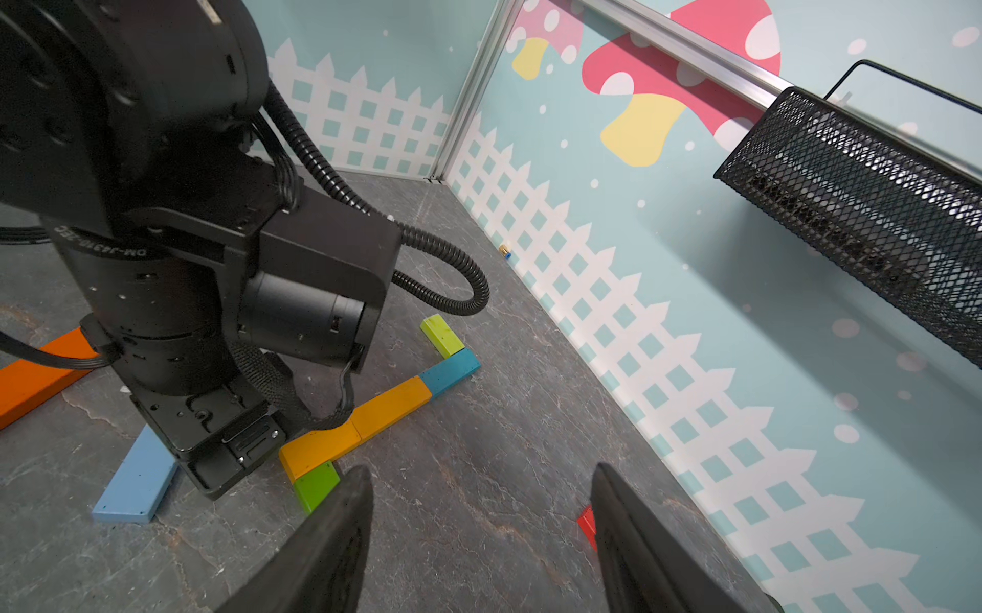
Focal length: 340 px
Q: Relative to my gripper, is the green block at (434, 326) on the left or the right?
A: left
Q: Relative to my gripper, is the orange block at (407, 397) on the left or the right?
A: left
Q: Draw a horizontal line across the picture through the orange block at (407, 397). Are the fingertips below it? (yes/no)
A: yes
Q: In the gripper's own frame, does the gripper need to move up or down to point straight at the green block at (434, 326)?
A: down
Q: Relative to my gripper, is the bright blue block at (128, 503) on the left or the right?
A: left
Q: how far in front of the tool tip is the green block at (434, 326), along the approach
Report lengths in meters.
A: 0.338 meters
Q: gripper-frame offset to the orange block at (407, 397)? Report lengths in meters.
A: left: 0.085 meters; down: 0.171 meters; forward: 0.227 meters
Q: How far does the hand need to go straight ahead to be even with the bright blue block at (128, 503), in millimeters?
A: 80 millimeters
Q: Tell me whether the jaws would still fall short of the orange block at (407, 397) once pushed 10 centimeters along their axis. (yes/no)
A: yes
